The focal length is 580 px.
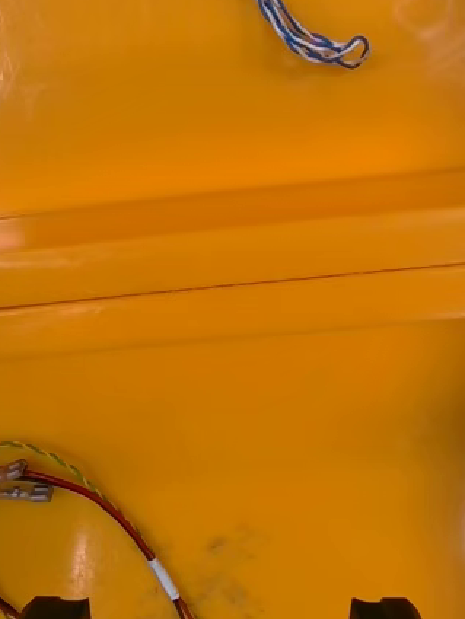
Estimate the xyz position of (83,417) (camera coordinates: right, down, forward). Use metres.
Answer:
(-0.061, 0.044, 0.233)

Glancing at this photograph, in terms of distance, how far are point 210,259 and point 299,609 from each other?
189mm

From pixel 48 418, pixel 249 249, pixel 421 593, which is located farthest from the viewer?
pixel 421 593

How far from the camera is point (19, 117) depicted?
0.203 metres

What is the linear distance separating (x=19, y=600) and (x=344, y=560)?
0.151 meters

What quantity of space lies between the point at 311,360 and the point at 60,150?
0.121m

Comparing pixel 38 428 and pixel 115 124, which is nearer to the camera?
pixel 115 124

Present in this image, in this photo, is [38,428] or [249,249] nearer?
[249,249]

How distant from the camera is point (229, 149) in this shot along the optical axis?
20.6 cm

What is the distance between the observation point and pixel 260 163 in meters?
0.207

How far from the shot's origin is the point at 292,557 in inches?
9.86

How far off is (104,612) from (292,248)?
0.673 ft

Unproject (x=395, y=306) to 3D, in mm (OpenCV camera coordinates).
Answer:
(44, -1, 155)

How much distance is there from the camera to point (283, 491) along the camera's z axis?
0.242m

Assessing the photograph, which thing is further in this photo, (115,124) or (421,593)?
(421,593)

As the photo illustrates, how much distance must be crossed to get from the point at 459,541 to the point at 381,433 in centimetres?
6.6

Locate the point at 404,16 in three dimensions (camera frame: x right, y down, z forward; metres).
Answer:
(0.057, -0.097, 0.195)

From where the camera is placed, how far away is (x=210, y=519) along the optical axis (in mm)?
245

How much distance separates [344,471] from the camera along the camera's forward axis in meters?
0.239

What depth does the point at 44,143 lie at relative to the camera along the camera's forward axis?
0.673ft

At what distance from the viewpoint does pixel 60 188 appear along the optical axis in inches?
8.24

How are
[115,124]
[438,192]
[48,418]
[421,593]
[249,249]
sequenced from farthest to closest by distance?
[421,593]
[48,418]
[115,124]
[438,192]
[249,249]

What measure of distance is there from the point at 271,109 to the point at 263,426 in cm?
12.1
